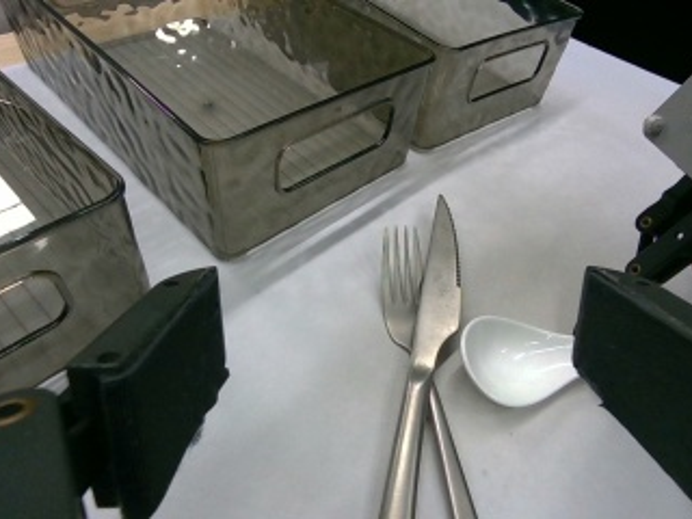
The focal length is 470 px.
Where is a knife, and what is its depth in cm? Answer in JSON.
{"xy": [442, 286], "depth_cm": 23.9}
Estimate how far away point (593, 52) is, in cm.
49.8
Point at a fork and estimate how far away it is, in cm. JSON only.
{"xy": [403, 264], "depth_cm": 26.3}
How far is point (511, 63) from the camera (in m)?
0.333
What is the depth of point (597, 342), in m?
0.089
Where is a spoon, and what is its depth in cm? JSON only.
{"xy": [517, 362], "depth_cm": 22.5}
